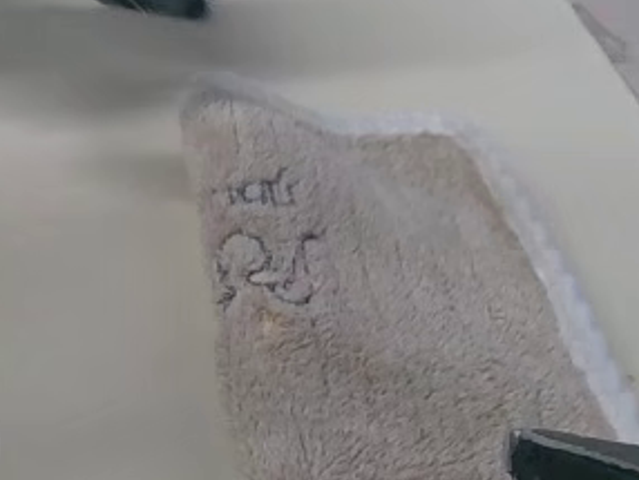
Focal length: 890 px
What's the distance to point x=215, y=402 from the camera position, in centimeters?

22.7 centimeters.

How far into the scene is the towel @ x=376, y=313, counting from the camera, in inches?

10.1 inches.

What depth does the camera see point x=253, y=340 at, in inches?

9.5 inches.

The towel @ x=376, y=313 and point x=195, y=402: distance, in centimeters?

6.1 centimeters.

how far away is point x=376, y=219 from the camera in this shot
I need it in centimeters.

28.4 centimeters.

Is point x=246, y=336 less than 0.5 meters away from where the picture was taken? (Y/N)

Y.

